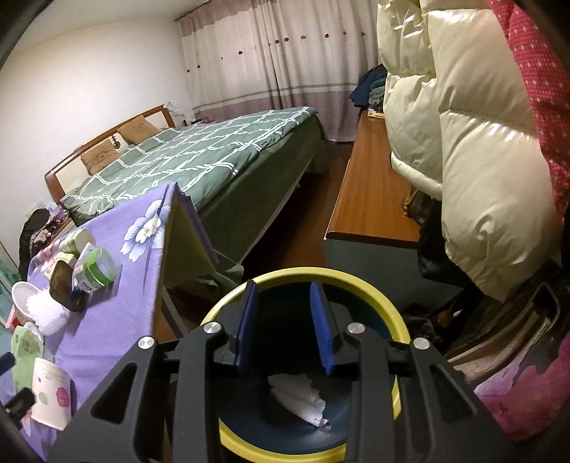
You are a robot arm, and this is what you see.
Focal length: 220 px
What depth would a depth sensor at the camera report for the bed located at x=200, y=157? 115.5 centimeters
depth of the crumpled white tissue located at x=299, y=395 31.8 centimeters
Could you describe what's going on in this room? A gripper hangs over an open bin in a bedroom. A bed with a green patterned cover stands behind a table cluttered with cups and containers, and a puffy cream-coloured item hangs on the right. Curtains cover the far wall.
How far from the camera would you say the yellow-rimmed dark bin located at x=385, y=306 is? 20.7 centimeters
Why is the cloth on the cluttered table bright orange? It isn't orange; it's purple.
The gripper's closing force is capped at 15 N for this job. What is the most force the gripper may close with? 15 N
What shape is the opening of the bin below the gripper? The bin's opening is round.
